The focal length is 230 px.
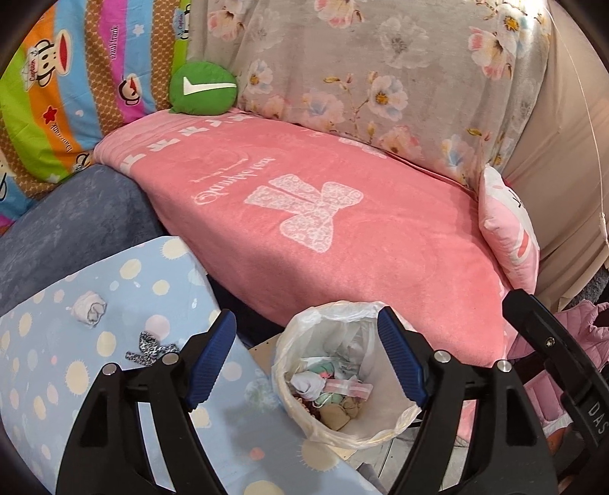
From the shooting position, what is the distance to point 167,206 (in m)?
0.53

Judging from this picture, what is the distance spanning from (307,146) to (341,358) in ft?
2.19

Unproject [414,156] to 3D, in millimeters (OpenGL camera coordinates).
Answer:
(432, 359, -806)

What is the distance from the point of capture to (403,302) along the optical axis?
0.39m

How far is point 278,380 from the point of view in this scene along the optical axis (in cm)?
27.9

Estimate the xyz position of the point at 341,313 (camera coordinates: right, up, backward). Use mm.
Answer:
(59, -107, -367)

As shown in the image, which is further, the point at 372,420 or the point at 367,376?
the point at 367,376

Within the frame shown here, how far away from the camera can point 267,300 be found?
19.91 inches

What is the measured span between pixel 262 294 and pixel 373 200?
36.7 cm

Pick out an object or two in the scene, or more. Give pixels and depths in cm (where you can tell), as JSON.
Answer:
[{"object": "pink blanket", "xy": [343, 236], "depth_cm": 47.5}, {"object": "white plastic bag", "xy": [301, 328], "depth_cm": 33.9}, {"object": "crumpled white tissue", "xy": [90, 310]}, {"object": "blue dotted cloth", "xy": [127, 304], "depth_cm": 31.4}, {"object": "dark patterned scrap", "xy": [150, 347], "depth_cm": 27.6}, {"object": "pink pillow", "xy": [510, 232]}]

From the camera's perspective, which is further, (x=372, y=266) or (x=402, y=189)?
(x=402, y=189)

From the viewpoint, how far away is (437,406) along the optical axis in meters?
0.05

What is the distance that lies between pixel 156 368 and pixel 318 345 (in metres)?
0.44

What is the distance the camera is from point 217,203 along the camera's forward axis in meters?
0.47

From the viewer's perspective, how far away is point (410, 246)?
0.49 meters

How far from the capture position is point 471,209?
0.68 m

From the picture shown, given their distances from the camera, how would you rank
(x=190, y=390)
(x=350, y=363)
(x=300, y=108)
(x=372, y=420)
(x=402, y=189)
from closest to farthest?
(x=190, y=390) < (x=372, y=420) < (x=350, y=363) < (x=402, y=189) < (x=300, y=108)

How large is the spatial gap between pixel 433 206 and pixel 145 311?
774mm
